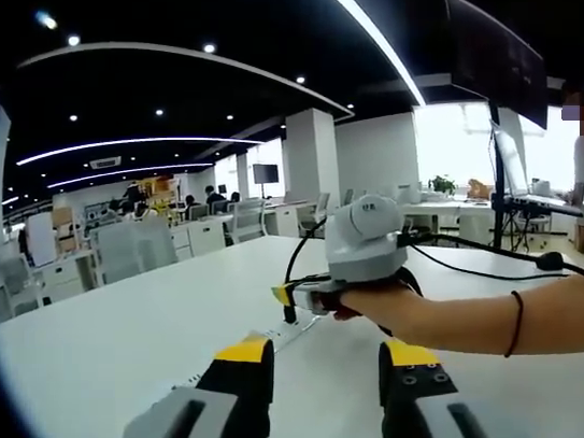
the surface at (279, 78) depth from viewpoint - 2.90 m
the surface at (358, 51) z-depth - 2.44 m
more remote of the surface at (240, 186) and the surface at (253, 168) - the surface at (240, 186)
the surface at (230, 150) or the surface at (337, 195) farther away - the surface at (230, 150)
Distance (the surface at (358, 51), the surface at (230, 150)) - 4.34 m
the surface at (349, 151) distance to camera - 5.16 m
